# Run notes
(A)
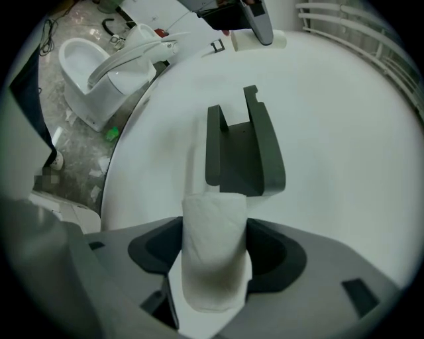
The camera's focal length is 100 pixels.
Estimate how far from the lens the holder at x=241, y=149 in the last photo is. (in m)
0.19

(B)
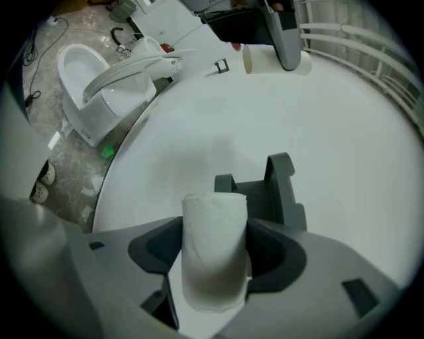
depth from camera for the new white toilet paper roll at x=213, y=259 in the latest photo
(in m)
0.07

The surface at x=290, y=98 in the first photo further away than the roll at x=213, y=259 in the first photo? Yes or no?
Yes.

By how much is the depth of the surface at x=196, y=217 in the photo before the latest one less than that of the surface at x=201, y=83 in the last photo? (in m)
0.55

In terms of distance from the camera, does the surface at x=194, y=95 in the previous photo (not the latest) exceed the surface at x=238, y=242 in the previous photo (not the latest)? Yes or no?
Yes.

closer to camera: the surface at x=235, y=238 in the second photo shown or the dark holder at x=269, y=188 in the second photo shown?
surface at x=235, y=238 in the second photo shown

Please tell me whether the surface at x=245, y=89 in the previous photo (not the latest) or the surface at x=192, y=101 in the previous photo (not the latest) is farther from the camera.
surface at x=192, y=101 in the previous photo (not the latest)

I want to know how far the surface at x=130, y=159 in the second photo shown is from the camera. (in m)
0.45

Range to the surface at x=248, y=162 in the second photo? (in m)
0.20

